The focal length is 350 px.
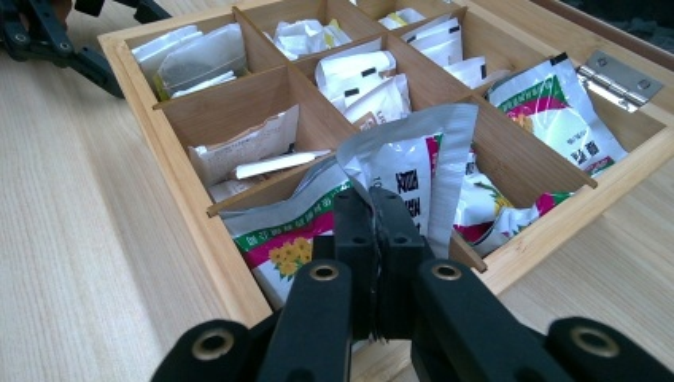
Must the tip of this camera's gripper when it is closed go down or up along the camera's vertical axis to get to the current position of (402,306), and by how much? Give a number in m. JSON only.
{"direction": "down", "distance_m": 0.020}

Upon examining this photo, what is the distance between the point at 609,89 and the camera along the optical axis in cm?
19.0

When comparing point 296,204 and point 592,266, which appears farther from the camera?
point 592,266

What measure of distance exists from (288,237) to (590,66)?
19.8 centimetres

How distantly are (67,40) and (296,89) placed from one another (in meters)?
0.182

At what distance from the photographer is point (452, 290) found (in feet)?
0.211

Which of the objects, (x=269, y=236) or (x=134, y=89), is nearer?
(x=269, y=236)

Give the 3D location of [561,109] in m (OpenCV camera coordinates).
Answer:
(0.128, -0.046, 0.195)

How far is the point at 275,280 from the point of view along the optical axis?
13.3cm

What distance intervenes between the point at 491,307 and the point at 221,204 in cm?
9.9

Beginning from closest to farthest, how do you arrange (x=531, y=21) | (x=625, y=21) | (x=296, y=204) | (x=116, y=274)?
(x=296, y=204) → (x=116, y=274) → (x=531, y=21) → (x=625, y=21)

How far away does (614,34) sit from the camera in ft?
0.626

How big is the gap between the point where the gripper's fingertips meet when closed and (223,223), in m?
0.052

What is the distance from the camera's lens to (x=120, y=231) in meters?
0.205

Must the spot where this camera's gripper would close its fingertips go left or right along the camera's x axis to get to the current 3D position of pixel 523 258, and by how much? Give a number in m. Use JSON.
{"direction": "right", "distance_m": 0.058}

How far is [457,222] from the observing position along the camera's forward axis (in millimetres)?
142

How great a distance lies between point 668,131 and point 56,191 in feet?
1.138

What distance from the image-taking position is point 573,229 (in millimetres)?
131

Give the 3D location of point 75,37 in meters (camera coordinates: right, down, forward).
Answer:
(-0.247, -0.145, 0.325)

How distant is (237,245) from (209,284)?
0.069 meters

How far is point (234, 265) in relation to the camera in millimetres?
116

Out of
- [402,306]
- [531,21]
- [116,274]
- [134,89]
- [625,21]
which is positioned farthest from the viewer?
[625,21]

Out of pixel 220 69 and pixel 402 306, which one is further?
pixel 220 69

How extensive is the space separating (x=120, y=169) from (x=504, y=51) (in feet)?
0.880

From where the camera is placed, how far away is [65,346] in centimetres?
16.6

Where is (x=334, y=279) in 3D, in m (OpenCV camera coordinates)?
(0.000, 0.017, 0.067)

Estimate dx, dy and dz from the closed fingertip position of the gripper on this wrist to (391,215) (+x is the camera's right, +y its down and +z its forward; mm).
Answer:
(5, 0, -26)
